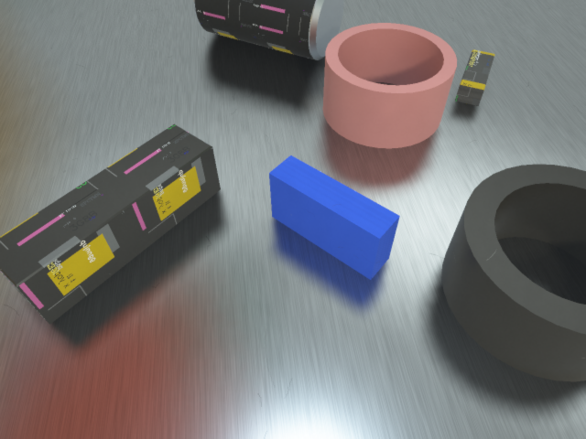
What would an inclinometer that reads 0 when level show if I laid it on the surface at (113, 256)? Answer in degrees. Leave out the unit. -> 90
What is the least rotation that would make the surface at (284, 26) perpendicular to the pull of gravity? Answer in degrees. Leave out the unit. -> 81
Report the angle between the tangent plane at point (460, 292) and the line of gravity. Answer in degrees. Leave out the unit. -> 0
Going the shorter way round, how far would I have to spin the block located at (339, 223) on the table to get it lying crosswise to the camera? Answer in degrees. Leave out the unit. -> 40
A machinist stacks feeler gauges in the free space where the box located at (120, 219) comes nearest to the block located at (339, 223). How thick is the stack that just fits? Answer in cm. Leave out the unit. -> 4.3
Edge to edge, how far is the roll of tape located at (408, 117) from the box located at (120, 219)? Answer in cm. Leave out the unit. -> 10.2
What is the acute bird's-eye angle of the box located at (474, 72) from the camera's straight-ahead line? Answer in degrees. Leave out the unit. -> 25
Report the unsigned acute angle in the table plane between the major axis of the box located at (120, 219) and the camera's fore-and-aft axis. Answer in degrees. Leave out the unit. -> 40
